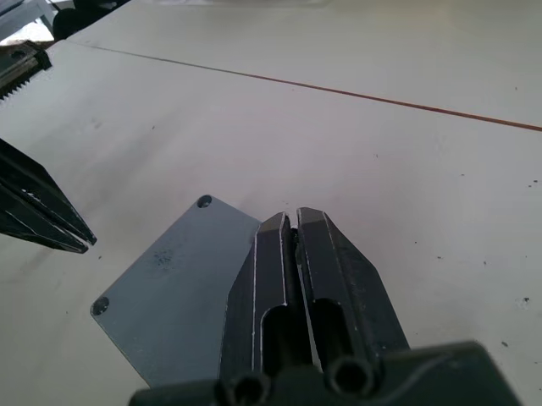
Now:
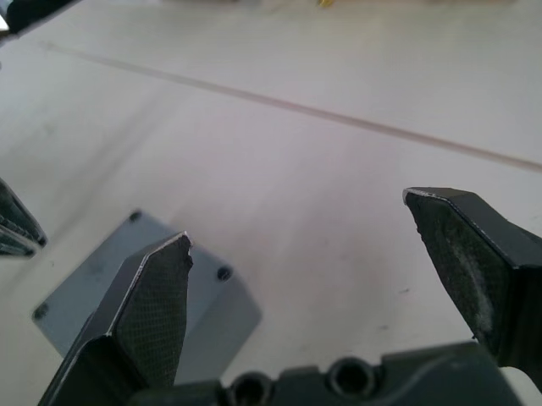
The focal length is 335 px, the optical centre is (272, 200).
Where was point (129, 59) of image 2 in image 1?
[173, 57]
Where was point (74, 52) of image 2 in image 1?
[118, 51]
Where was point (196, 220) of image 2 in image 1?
hidden
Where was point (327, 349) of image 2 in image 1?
hidden
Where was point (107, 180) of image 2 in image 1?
[155, 175]
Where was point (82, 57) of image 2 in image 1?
[126, 55]
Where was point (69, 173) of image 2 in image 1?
[116, 168]
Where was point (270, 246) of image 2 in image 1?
hidden
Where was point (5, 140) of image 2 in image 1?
[52, 135]
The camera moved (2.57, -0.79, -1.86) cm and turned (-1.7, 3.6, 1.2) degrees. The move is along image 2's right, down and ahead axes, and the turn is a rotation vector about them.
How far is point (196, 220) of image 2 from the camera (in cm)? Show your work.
Same point in image 1: hidden, so can't triangulate
Depth by eye ~ 20.9 cm
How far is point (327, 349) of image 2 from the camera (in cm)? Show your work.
Same point in image 1: hidden, so can't triangulate
Depth by eye ~ 15.1 cm
